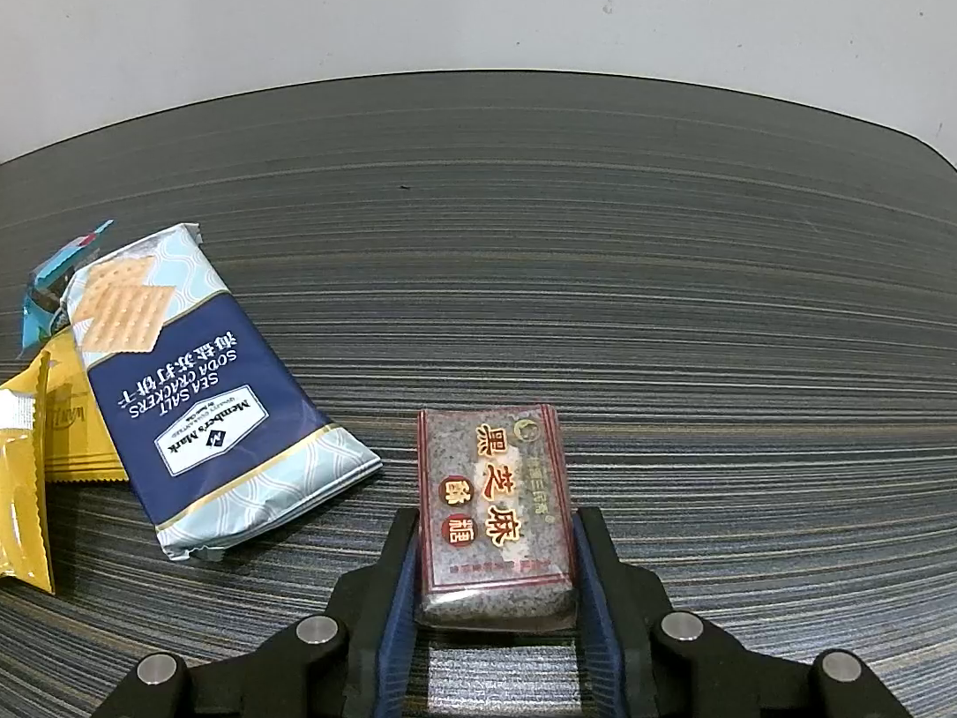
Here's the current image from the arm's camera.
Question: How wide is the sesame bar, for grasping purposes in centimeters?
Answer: 3.0 cm

